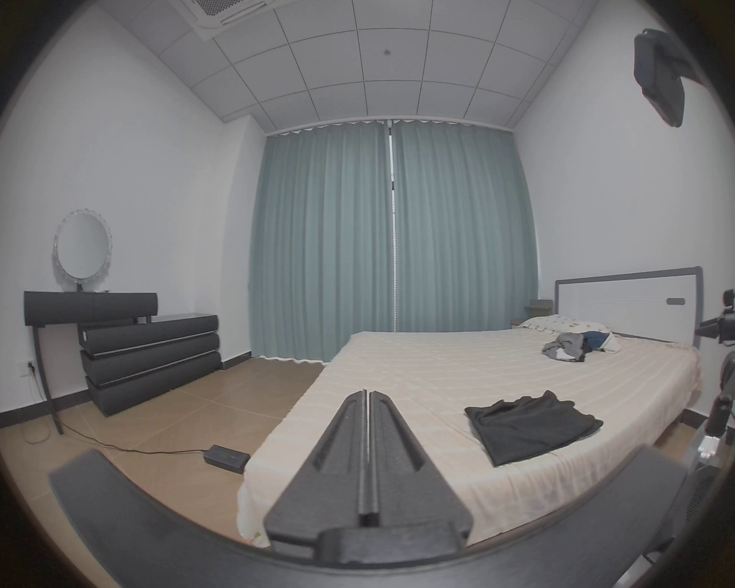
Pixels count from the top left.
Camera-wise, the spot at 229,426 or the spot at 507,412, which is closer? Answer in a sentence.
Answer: Between the spot at 507,412 and the spot at 229,426, the nearer to the camera turns out to be the spot at 507,412.
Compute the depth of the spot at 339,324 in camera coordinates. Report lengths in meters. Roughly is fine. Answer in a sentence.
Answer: Seen from the camera, the spot at 339,324 lies at a depth of 2.0 m.
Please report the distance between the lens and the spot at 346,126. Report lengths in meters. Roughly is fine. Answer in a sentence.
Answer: The estimated depth of the spot at 346,126 from the camera is 2.0 m.
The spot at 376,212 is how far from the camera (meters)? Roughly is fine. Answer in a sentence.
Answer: Relative to the camera, the spot at 376,212 sits at a depth of 2.0 m.
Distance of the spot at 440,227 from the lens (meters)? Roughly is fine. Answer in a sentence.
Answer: The camera sees the spot at 440,227 at a depth of 1.9 m.
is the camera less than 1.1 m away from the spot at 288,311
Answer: Nope
